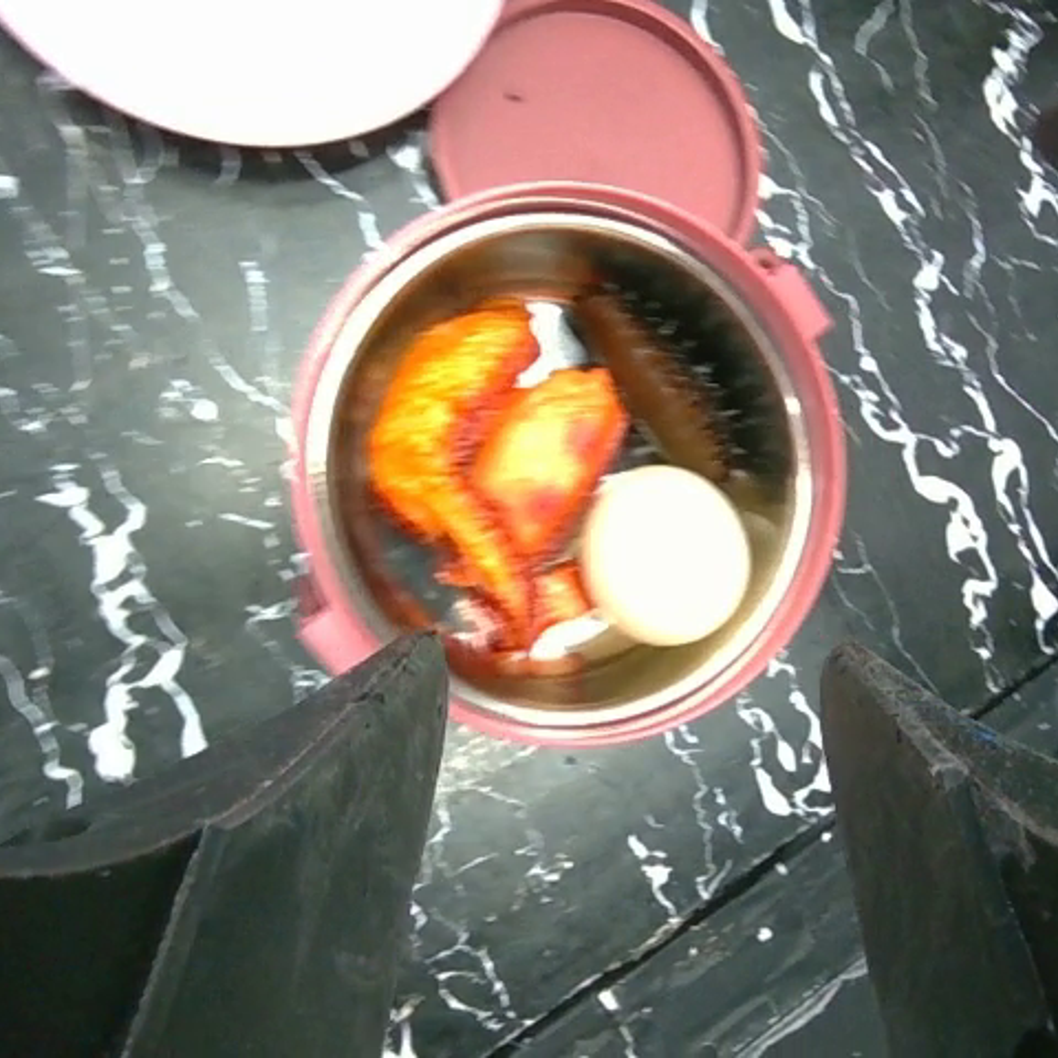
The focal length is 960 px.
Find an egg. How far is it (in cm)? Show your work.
Location: (664, 552)
Opposite edges: (636, 471), (692, 640)
Size in the image = sqrt((692 - 636)**2 + (640 - 471)**2) = 178 px
True size ~ 5.2 cm
Depth = focal length * true size / size in the image = 960 * 5.2 / 178 = 28.0 cm
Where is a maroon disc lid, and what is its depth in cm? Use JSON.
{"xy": [594, 100], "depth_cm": 41.4}
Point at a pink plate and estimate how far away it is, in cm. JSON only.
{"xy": [267, 71], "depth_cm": 35.2}
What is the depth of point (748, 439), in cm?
29.1
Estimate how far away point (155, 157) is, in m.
0.36
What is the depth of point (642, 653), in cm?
27.8
